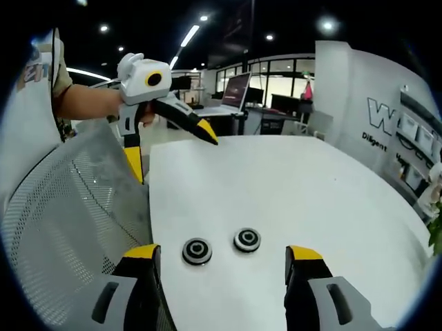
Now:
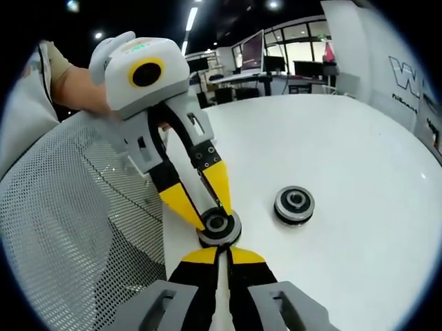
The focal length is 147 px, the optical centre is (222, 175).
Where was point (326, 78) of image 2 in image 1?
[299, 115]
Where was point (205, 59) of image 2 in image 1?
[189, 79]
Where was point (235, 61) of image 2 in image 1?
[217, 85]
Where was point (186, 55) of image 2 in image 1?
[173, 70]
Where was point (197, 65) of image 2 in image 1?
[181, 83]
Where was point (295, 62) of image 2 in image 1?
[273, 95]
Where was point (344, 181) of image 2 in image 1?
[289, 224]
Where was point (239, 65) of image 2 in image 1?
[219, 90]
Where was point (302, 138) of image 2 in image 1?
[261, 186]
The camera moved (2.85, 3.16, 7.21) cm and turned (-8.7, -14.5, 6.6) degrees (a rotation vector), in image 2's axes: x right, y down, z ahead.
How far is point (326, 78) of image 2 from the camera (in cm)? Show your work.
In image 1: (299, 115)
Lens distortion: too large to triangulate
Depth ~ 149.8 cm
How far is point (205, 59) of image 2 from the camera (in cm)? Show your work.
In image 1: (189, 79)
Lens distortion: too large to triangulate
Depth ~ 247.5 cm
